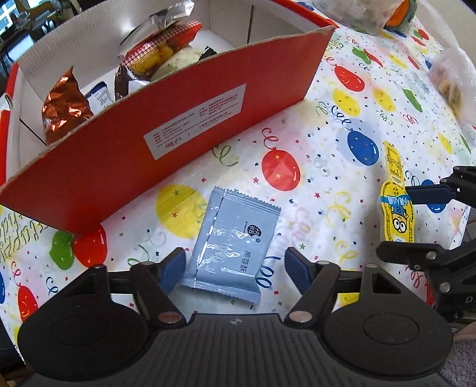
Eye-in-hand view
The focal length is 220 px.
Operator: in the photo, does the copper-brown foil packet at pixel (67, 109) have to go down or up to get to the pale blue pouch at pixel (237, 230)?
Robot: Down.
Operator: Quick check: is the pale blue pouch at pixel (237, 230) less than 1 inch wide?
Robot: Nope.
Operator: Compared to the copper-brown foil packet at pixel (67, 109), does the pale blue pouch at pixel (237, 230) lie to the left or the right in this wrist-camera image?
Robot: Right.
